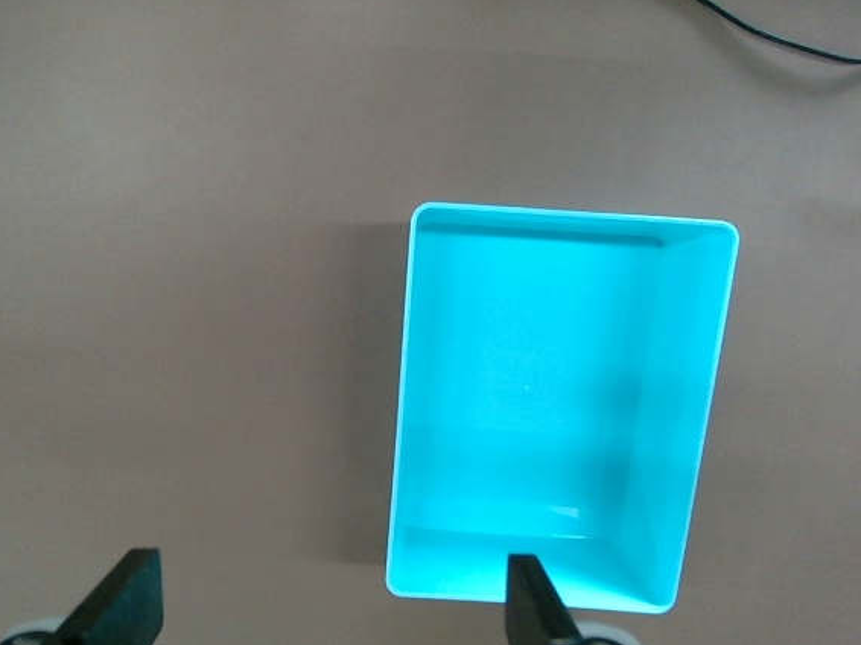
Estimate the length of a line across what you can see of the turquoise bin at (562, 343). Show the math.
Real size ≈ 25.9 cm
Opposite edges: (398, 397), (706, 418)
Size in the image = √((706 − 398)² + (418 − 397)²) = 309 px
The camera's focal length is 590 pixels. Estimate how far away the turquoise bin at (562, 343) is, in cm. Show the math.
Distance = focal length × real size / size in the image = 590 × 25.9 / 309 = 49.5 cm
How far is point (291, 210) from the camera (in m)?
0.531
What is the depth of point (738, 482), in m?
0.567
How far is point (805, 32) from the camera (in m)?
0.491
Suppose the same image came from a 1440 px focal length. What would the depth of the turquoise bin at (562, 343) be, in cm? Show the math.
Distance = focal length × real size / size in the image = 1440 × 25.9 / 309 = 120.7 cm
